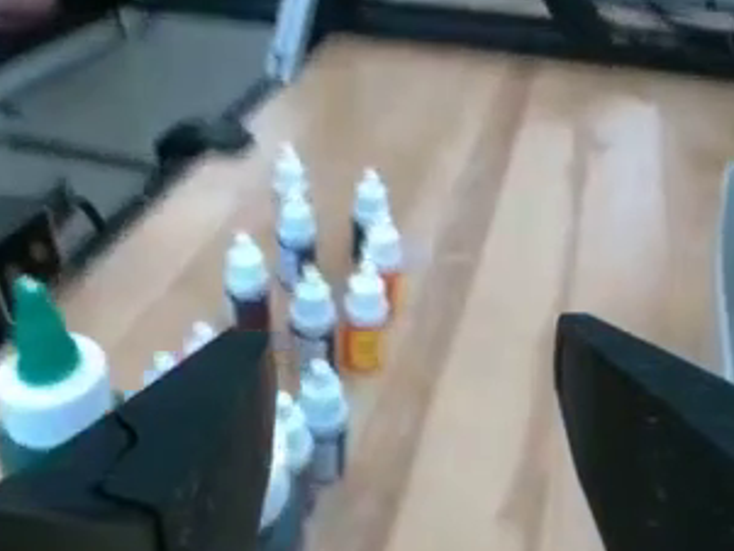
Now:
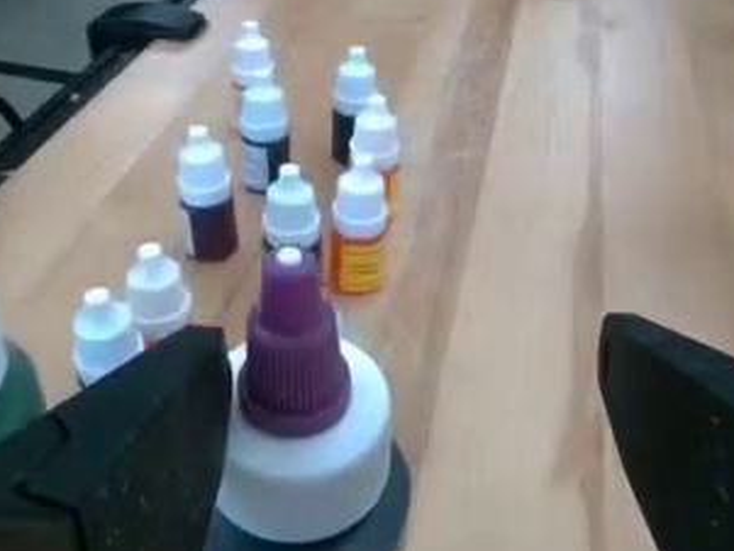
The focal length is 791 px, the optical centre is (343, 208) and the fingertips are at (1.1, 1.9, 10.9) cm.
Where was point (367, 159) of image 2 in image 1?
[372, 266]
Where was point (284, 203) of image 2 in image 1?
[307, 298]
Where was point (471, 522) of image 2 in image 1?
[435, 546]
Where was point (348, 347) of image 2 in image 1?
[353, 412]
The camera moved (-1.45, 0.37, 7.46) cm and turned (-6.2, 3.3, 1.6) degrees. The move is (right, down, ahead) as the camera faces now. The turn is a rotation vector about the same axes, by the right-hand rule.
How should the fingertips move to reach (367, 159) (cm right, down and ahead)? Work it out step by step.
Match in image 1: (372, 266)
Lens distortion: small
Corrected for the turn = (372, 266) rotated by (6.2, -3.3, -1.6) degrees = (327, 180)
Shift in x = 327 − 367 = -40 px
Pixels from centre = 327 − 343 = -16 px
Depth = (focal length × move right − pixels from centre × move ahead) / shift = (791 × (-1.45) − (-16) × 7.46) / (-40) = (-1146.95 − (-119.36)) / (-40) = -1027.59 / (-40) = 25.7 cm
Right of the camera = (x − centre x) × depth / focal length = (367 − 343) × 25.7 / 791 = 0.8 cm
Down from the camera = (y − centre y) × depth / focal length = (159 − 208) × 25.7 / 791 = -1.6 cm
Offset = (right, down, depth) − fingertips = (0.8, -1.6, 25.7) − (1.1, 1.9, 10.9) = (-0.3, -3.5, 14.8) cm
Between the fingers? no
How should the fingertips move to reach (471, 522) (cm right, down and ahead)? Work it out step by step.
Match in image 1: (435, 546)
Lens distortion: small
Corrected for the turn = (435, 546) rotated by (6.2, -3.3, -1.6) degrees = (394, 446)
Shift in x = 394 − 471 = -77 px
Pixels from centre = 394 − 343 = 51 px
Depth = (focal length × move right − pixels from centre × move ahead) / shift = (791 × (-1.45) − 51 × 7.46) / (-77) = (-1146.95 − 380.46) / (-77) = -1527.41 / (-77) = 19.8 cm
Right of the camera = (x − centre x) × depth / focal length = (471 − 343) × 19.8 / 791 = 3.2 cm
Down from the camera = (y − centre y) × depth / focal length = (522 − 208) × 19.8 / 791 = 7.9 cm
Offset = (right, down, depth) − fingertips = (3.2, 7.9, 19.8) − (1.1, 1.9, 10.9) = (2.1, 6.0, 8.9) cm
Between the fingers? no
